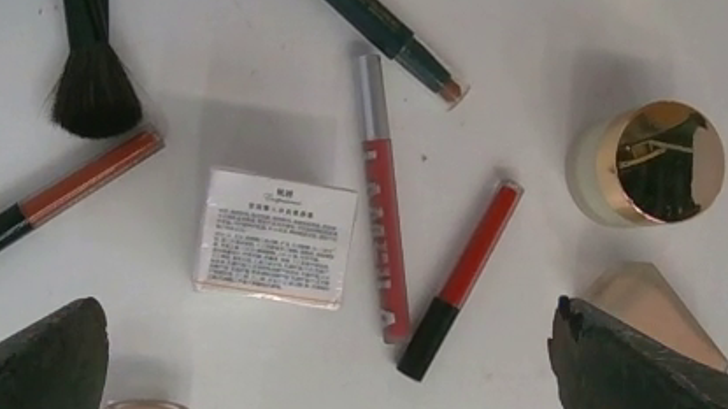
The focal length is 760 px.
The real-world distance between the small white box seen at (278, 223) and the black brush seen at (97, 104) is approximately 10 centimetres.
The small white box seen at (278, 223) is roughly 6 centimetres across.
